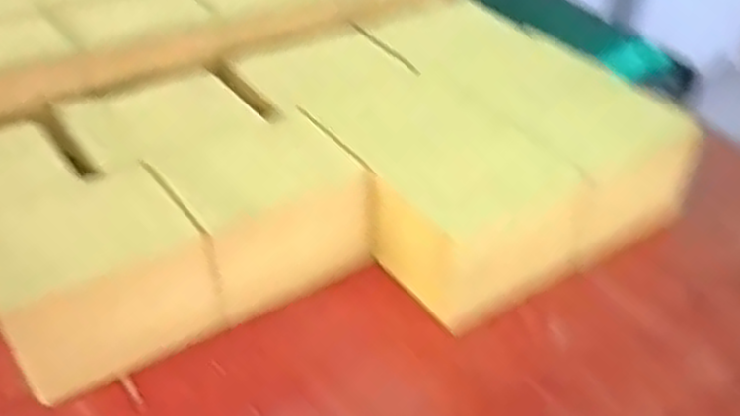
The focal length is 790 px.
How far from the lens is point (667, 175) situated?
0.81m

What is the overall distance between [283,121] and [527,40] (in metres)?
0.30

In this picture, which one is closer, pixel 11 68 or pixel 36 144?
pixel 36 144

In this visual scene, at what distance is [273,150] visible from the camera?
0.74m

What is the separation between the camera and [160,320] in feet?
2.12

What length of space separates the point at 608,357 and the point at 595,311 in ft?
0.17

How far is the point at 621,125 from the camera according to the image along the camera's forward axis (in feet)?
2.70

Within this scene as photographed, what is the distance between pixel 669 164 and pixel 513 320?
0.25m

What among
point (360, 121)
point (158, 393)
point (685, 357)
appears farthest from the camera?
point (360, 121)

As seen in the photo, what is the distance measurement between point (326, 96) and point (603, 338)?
13.76 inches

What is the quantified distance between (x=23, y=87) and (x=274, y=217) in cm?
30.2

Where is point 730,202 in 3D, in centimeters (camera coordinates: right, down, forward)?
(38.6, -0.6, 84.8)

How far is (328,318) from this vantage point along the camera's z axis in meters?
0.68

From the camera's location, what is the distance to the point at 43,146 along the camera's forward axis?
67.5 centimetres

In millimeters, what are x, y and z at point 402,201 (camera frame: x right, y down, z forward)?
(29, -6, 711)

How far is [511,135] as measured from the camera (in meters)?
0.77

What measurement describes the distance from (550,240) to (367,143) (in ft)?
0.66

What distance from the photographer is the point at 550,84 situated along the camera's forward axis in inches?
33.57

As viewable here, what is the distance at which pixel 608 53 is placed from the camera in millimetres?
1355

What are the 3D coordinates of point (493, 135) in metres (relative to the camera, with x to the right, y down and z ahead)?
(0.122, -0.071, 0.774)

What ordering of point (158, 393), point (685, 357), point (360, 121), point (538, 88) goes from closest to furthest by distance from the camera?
point (158, 393), point (685, 357), point (360, 121), point (538, 88)

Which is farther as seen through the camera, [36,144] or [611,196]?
[611,196]

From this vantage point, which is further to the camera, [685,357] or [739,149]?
[739,149]
